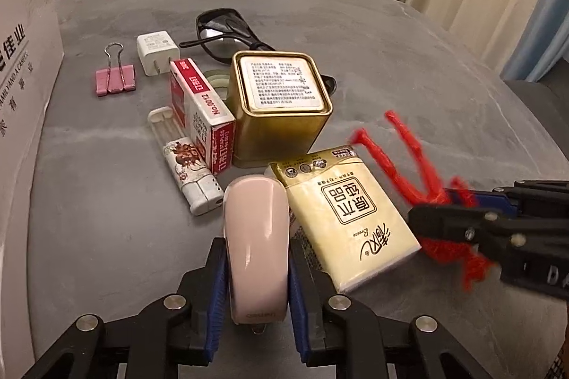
Query: Confirm or deny: the smooth pink rounded plastic stapler seen at 256,248 is wider than 0.0089 metres. Answer in JSON.
Result: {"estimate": true}
Query: Measure the square gold tin seen at 279,106 to the pink binder clip seen at 114,78, straight line. Answer in meters. Answer in JSON.
Result: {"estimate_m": 0.144}
Query: Please determine how far apart the yellow tissue pack seen at 350,215 and the white charger plug seen at 157,52 are. Answer in meters. Answer in JSON.
Result: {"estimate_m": 0.188}
Query: How far back from the lens is the yellow tissue pack seen at 350,215 in meters? Answer in JSON.
Result: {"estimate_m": 0.131}
Query: which is deeper the square gold tin seen at 279,106 or the white charger plug seen at 157,52
Answer in JSON.
Result: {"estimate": "white charger plug"}
